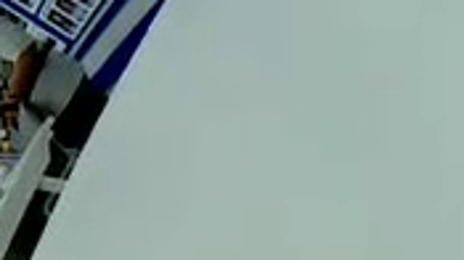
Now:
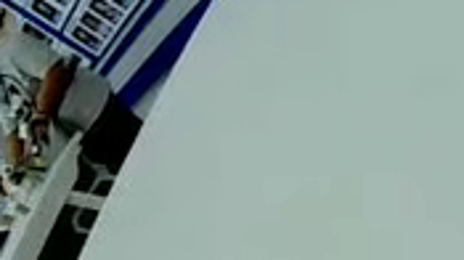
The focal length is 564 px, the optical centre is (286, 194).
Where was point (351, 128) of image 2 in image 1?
[293, 122]
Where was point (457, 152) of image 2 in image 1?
[401, 154]
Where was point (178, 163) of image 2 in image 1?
[131, 154]
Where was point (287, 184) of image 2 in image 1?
[227, 182]
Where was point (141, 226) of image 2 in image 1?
[92, 221]
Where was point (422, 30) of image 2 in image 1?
[374, 13]
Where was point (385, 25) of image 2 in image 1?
[337, 7]
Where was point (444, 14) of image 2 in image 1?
out of view
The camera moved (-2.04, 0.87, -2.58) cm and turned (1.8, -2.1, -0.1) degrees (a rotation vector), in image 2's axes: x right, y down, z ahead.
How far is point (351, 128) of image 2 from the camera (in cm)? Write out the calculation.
Match in image 1: (293, 122)
Lens distortion: small
With the camera's turn undone = (293, 122) rotated by (-1.8, 2.1, 0.1) degrees = (314, 140)
Disparity in x = 314 − 351 = -37 px
Pixels from centre = 314 − 286 = 28 px
Depth = (focal length × move right − pixels from centre × move ahead) ÷ disparity = (564 × (-2.04) − 28 × (-2.58)) ÷ (-37) = (-1150.56 − (-72.24)) ÷ (-37) = -1078.32 ÷ (-37) = 29.1 cm
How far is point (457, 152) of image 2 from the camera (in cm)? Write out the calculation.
Match in image 1: (401, 154)
Lens distortion: too large to triangulate
Depth by eye ≈ 20.9 cm
